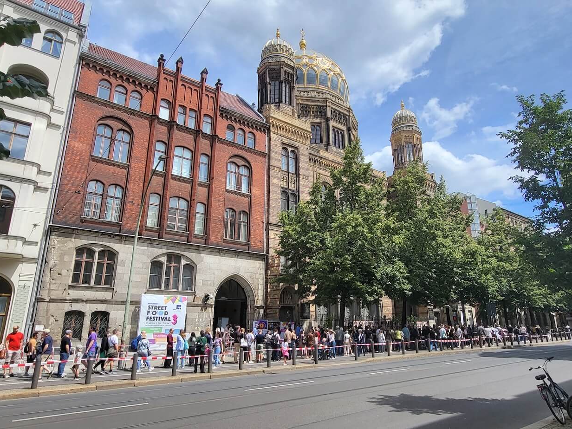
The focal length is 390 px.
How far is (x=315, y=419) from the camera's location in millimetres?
7575

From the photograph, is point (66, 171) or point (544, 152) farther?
point (66, 171)

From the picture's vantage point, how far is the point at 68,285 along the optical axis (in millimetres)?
20654

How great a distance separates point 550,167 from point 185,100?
74.0 feet

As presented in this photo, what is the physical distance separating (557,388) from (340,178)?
20.9 m

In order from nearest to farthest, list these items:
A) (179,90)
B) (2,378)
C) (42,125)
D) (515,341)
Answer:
1. (2,378)
2. (42,125)
3. (179,90)
4. (515,341)

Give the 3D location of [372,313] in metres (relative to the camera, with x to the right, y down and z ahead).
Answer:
(7.85, 9.00, 35.73)

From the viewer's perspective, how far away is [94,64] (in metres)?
24.6

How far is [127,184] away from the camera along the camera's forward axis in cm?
2408

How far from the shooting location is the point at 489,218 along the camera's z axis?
42.0 metres

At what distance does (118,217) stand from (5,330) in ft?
25.6

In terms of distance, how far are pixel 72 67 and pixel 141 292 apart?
1378 centimetres

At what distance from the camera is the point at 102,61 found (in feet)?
81.2

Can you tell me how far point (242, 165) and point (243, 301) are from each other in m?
10.0

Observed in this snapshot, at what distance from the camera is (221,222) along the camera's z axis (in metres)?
27.1

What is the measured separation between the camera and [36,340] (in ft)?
53.3

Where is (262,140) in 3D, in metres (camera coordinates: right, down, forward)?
(-1.89, -5.90, 31.66)

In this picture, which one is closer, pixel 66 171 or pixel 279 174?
pixel 66 171

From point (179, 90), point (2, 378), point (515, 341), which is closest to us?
point (2, 378)

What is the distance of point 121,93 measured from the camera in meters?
25.6

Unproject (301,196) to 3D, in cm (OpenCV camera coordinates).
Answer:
(129, -153, 3298)

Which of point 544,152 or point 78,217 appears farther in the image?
point 78,217

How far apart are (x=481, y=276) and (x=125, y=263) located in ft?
80.5
